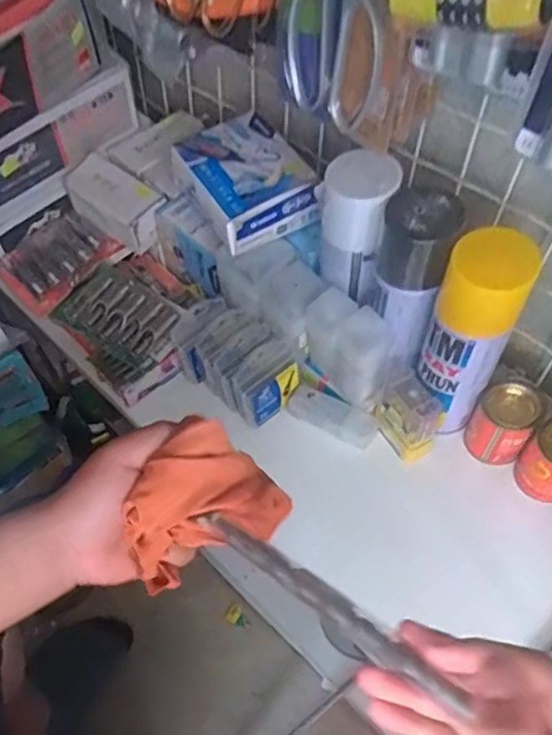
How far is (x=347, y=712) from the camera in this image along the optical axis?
0.754 meters

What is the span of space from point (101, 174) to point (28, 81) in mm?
110

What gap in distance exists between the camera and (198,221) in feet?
2.320

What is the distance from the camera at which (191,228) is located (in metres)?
0.704

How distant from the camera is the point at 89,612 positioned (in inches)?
33.97

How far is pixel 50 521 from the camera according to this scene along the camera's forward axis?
361mm

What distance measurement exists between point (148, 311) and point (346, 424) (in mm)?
249

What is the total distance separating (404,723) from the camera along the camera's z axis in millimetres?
262

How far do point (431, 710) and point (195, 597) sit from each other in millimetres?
678

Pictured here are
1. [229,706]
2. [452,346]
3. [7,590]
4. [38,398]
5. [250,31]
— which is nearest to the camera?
[7,590]

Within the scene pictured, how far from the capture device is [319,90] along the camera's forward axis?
1.801ft

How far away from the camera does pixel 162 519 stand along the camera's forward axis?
0.369 metres

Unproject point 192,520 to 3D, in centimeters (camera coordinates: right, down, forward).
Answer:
(-5.4, 9.9, 37.1)

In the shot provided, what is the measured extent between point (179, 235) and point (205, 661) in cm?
59.1

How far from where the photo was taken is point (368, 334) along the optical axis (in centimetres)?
56.7

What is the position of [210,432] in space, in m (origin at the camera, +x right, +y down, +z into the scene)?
(-0.042, 0.044, 0.381)

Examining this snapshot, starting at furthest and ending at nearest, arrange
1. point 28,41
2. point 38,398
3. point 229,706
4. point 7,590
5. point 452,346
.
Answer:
point 229,706, point 38,398, point 28,41, point 452,346, point 7,590

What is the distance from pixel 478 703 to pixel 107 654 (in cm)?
72.9

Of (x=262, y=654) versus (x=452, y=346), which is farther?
(x=262, y=654)

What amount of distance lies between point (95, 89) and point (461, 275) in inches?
19.16

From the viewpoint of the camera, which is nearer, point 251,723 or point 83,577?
point 83,577

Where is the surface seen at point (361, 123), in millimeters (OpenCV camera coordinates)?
(62, -180, 528)

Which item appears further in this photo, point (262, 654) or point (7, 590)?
point (262, 654)
